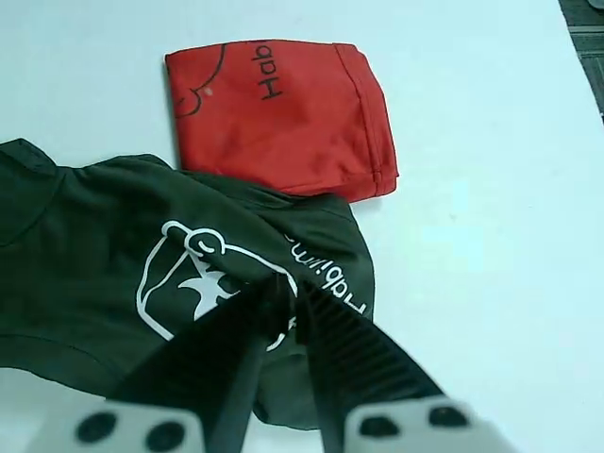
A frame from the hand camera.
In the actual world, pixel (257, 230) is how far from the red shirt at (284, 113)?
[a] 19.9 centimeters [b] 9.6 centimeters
b

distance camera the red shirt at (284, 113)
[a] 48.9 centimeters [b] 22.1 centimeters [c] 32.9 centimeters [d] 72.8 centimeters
c

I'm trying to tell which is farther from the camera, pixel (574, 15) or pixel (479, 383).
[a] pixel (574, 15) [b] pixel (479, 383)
a

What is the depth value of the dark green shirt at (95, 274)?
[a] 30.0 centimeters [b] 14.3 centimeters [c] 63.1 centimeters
a

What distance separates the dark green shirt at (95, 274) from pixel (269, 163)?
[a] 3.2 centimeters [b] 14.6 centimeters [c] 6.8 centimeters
b

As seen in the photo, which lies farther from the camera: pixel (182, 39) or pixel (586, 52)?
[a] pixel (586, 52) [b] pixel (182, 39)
a

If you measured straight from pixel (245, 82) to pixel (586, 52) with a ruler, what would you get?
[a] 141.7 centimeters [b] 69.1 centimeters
a

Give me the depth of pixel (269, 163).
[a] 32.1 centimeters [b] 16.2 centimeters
a

